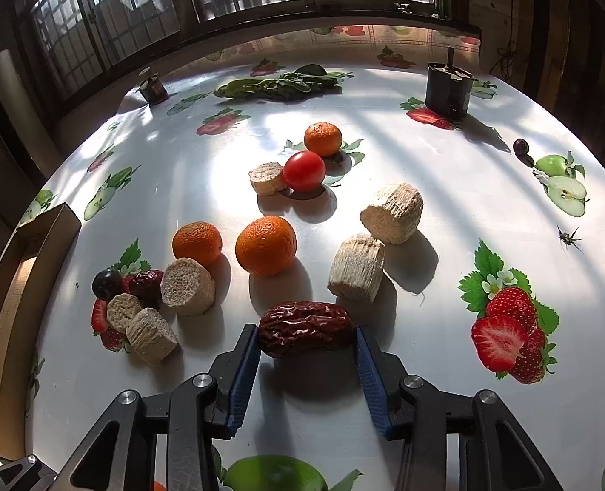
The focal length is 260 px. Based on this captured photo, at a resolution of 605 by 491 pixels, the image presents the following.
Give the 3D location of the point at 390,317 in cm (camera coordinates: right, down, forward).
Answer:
(4.6, 3.7, 12.7)

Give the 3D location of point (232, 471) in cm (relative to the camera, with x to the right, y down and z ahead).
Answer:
(-3.5, 10.8, 8.7)

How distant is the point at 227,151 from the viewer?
0.821ft

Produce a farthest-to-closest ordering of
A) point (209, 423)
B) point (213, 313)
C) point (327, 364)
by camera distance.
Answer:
point (213, 313), point (327, 364), point (209, 423)

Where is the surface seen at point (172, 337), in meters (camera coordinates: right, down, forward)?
(-0.074, 0.051, 0.129)

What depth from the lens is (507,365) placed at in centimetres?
9.6

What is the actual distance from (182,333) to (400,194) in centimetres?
14.9

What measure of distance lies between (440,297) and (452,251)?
3.5cm

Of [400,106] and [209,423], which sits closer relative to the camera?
[209,423]

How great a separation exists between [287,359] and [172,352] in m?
0.07

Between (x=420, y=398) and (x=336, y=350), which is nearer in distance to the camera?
(x=420, y=398)

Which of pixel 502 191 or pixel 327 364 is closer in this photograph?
pixel 327 364

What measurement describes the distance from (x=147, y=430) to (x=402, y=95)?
40.6cm

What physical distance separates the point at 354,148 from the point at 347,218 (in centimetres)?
8.8

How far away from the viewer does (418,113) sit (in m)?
0.26

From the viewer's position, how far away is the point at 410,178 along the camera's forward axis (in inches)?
7.48

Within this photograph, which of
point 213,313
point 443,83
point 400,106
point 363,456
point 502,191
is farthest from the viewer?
point 400,106

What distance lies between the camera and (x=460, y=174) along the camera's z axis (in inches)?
7.40

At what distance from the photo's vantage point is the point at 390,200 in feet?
0.44

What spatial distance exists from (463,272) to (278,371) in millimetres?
119

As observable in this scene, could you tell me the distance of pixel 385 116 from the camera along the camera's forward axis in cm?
26.0

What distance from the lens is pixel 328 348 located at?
0.11 m

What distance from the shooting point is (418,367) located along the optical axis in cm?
10.9
